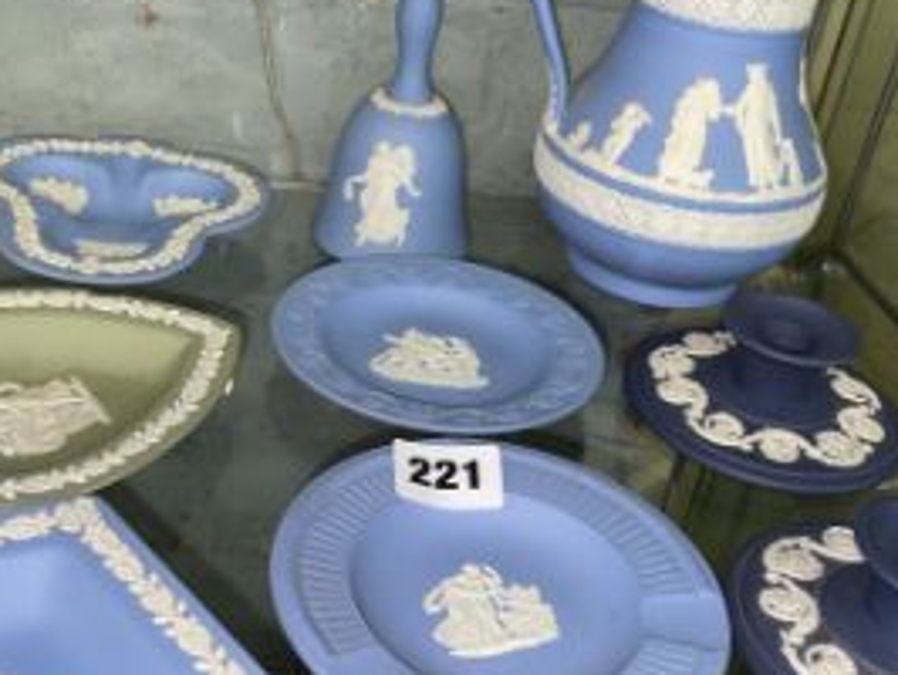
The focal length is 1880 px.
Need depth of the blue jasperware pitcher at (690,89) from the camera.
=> Depth: 55.4 cm.
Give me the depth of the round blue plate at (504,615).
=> It's roughly 48.0 cm from the lens.
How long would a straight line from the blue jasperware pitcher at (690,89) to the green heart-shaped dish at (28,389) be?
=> The distance is about 21.1 cm.
